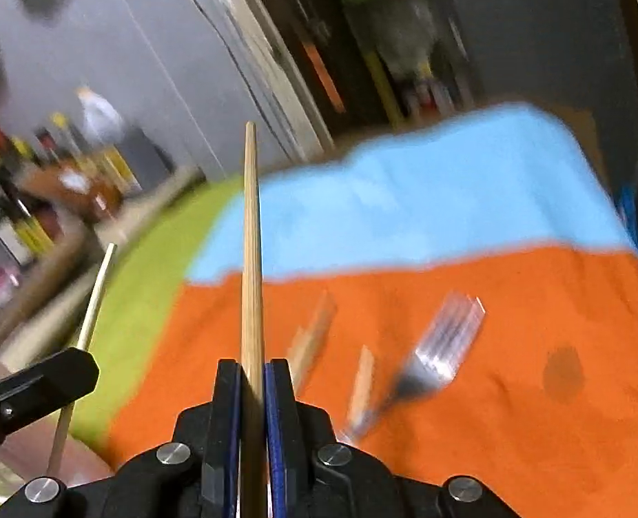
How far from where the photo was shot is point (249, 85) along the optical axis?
2.289ft

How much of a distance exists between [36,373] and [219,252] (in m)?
0.277

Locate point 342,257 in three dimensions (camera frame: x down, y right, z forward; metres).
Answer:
(-0.001, 0.018, 0.319)

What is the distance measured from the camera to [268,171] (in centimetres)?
52.7

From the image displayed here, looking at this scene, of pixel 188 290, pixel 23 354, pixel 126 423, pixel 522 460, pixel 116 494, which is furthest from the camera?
pixel 23 354

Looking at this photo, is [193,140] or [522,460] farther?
[193,140]

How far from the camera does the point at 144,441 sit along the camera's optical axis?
9.77 inches

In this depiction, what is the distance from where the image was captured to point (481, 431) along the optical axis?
0.173 meters

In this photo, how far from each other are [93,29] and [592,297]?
2.865 ft

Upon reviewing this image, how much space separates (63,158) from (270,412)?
94.8cm

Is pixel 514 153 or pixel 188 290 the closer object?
pixel 514 153

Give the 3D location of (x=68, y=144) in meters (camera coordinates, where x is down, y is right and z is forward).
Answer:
(-0.268, -0.562, 0.820)

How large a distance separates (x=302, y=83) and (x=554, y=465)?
0.720 meters

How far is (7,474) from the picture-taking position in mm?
187

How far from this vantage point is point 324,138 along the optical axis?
0.770m

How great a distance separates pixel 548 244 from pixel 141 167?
0.712 m

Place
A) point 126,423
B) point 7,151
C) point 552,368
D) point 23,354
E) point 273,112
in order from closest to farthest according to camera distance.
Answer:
point 552,368 → point 126,423 → point 23,354 → point 273,112 → point 7,151

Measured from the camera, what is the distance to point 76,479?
0.670 ft

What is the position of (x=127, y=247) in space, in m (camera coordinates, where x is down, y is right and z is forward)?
(-0.018, -0.287, 0.591)

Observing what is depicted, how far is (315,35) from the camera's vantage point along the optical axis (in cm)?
125.6

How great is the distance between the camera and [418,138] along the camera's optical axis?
1.317ft

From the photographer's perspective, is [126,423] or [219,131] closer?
[126,423]

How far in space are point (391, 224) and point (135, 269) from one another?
29.6 cm
